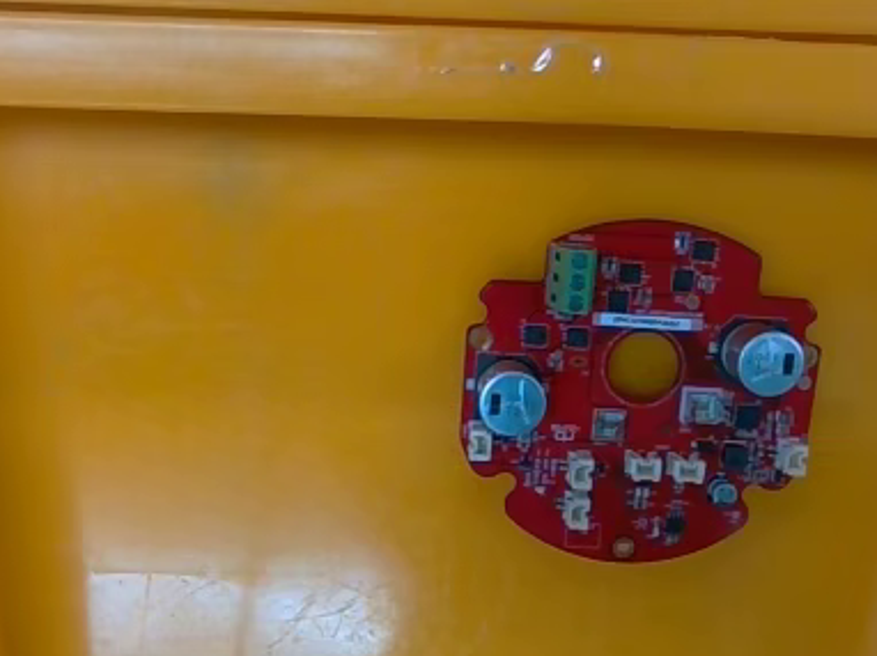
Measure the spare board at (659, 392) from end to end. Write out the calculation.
Real size ≈ 9.1 cm
Edges: (464, 380), (812, 402)
Size in pixels = √((812 - 464)² + (402 - 380)²) = 349 px
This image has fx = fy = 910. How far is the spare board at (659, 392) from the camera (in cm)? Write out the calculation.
Distance from the camera = focal length × real size / size in pixels = 910 × 9.1 / 349 = 23.7 cm
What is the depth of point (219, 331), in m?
0.234
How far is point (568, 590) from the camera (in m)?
0.266
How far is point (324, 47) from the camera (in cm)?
14.8
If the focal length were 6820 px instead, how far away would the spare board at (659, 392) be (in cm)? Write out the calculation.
Distance from the camera = focal length × real size / size in pixels = 6820 × 9.1 / 349 = 177.8 cm
